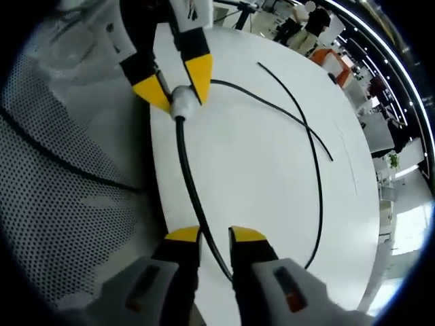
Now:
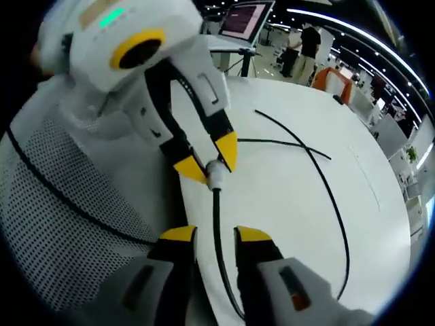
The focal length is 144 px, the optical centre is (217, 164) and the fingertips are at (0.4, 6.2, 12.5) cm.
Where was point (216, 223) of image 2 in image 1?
[182, 158]
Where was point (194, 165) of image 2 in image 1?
[157, 87]
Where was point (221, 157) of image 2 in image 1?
[192, 86]
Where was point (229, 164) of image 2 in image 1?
[199, 93]
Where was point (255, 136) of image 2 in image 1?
[239, 84]
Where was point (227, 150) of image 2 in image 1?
[198, 73]
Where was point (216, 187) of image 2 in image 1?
[179, 115]
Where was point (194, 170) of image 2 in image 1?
[156, 94]
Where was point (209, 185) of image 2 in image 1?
[171, 114]
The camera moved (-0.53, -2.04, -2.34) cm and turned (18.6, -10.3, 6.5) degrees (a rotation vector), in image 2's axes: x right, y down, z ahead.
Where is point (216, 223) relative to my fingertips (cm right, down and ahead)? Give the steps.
Same point in image 1: (182, 158)
Lens distortion: too large to triangulate
Depth by eye: about 11.4 cm
Right of the camera: about -0.1 cm
Down from the camera: about 5.0 cm
From the fingertips = (right, down, depth) - fingertips = (-0.1, 5.0, 11.4) - (0.4, 6.2, 12.5) = (-0.5, -1.2, -1.1) cm
Would the fingertips close on that exact spot? maybe
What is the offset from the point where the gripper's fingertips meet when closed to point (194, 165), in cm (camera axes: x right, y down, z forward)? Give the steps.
Same point in image 1: (157, 87)
Lens distortion: too large to triangulate
Depth by eye: about 13.4 cm
Right of the camera = (x - centre x) * depth / focal length = (194 - 217) * 13.4 / 144 = -2.1 cm
Down from the camera = (y - centre y) * depth / focal length = (165 - 164) * 13.4 / 144 = 0.1 cm
From the fingertips = (right, down, depth) - fingertips = (-2.1, 0.1, 13.4) - (0.4, 6.2, 12.5) = (-2.5, -6.1, 0.9) cm
Would the fingertips close on that exact spot? no
